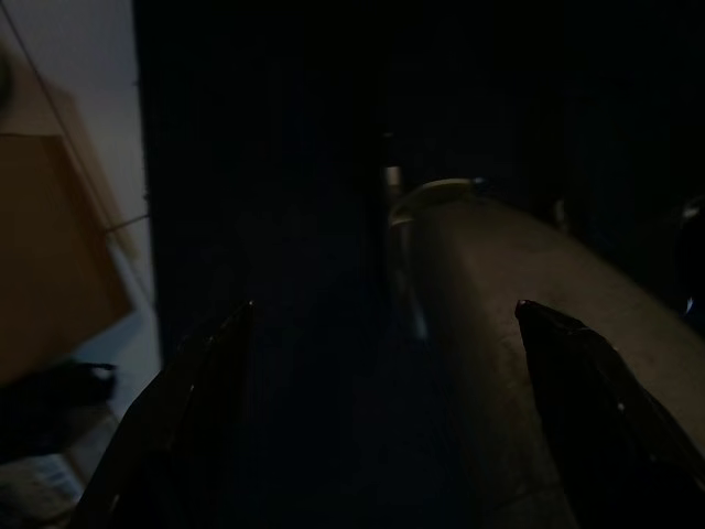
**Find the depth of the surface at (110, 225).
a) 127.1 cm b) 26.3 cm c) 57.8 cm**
c) 57.8 cm

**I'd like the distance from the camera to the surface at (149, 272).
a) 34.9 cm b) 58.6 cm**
b) 58.6 cm

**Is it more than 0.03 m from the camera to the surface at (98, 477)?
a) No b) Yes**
b) Yes

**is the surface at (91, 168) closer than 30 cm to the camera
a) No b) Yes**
a) No

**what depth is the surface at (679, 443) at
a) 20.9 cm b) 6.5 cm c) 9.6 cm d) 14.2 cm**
b) 6.5 cm

